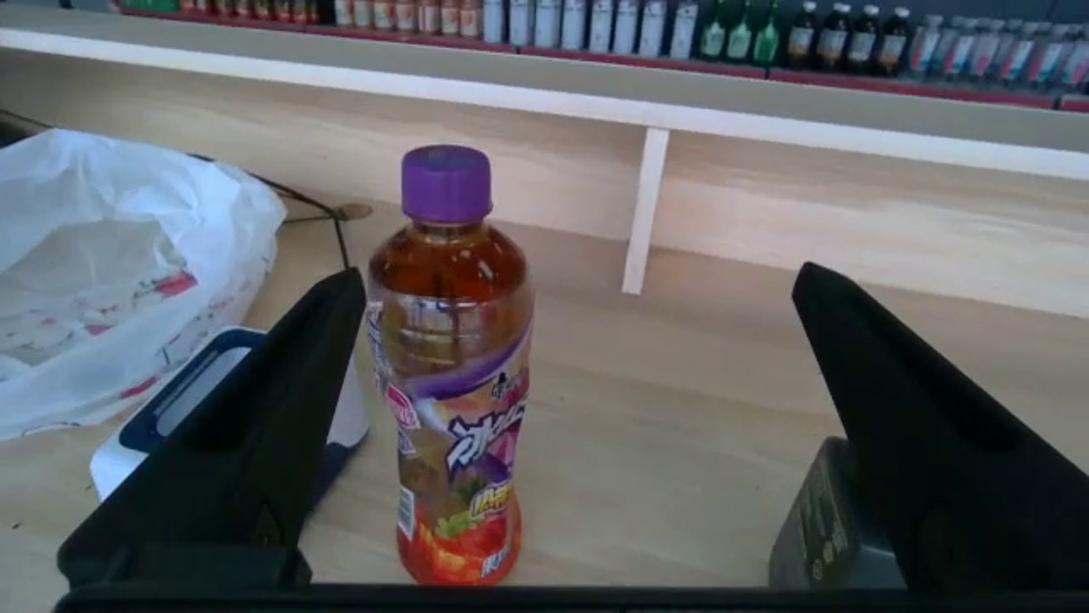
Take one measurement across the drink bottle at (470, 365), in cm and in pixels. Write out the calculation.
Actual size ~ 5.6 cm
Endpoints: (375, 365), (528, 365)
Apparent size = 528 - 375 = 153 px
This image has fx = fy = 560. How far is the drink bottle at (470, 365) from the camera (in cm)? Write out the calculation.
Distance = focal length * actual size / apparent size = 560 * 5.6 / 153 = 20.5 cm
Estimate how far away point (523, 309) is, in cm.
19.8
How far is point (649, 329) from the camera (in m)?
0.492
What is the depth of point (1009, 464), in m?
0.074
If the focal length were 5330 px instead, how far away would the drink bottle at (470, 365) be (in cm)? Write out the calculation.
Distance = focal length * actual size / apparent size = 5330 * 5.6 / 153 = 195.1 cm
